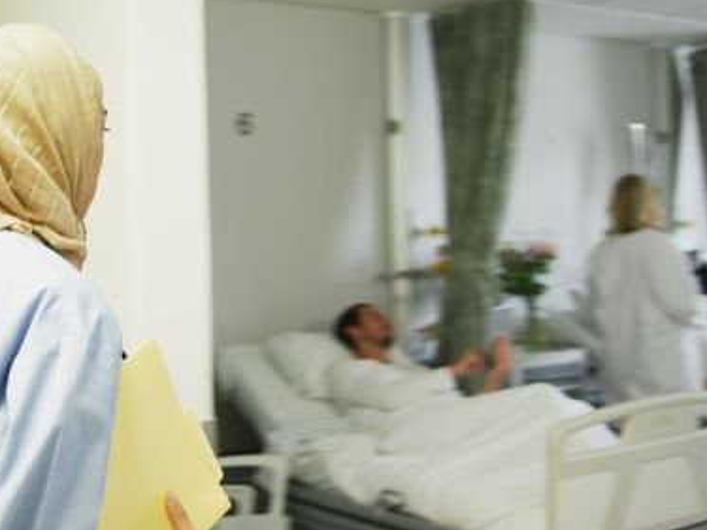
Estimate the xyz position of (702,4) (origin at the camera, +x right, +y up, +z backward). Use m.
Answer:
(2.02, 1.51, -5.83)

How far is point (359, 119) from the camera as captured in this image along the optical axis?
5.51 m

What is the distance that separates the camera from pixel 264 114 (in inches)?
200

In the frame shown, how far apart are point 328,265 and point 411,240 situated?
59cm

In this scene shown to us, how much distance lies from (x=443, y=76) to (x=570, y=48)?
4.71 feet

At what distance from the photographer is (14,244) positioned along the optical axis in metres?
1.07

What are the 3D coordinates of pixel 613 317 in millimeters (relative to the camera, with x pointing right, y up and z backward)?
(1260, -256, -4867)

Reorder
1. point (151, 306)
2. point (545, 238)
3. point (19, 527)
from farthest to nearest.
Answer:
point (545, 238), point (151, 306), point (19, 527)

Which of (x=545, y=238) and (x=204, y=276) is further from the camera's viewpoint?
(x=545, y=238)

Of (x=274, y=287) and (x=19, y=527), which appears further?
(x=274, y=287)

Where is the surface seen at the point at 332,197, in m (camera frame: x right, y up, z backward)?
(-0.12, 0.38, -5.39)

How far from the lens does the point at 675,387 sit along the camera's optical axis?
4679 mm

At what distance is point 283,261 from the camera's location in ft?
17.0

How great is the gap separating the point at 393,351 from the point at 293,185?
3.62 feet

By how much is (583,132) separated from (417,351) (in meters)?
2.08

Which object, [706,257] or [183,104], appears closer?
[183,104]

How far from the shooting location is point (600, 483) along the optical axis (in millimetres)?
2878

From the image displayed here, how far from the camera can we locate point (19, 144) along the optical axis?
1.12 m

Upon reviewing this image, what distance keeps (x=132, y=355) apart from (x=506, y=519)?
6.62 ft

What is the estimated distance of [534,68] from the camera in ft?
20.8

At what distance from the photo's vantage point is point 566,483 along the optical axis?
2.79 meters

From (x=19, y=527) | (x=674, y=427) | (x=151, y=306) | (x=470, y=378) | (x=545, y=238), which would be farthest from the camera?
(x=545, y=238)

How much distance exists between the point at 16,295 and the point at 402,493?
7.85 feet
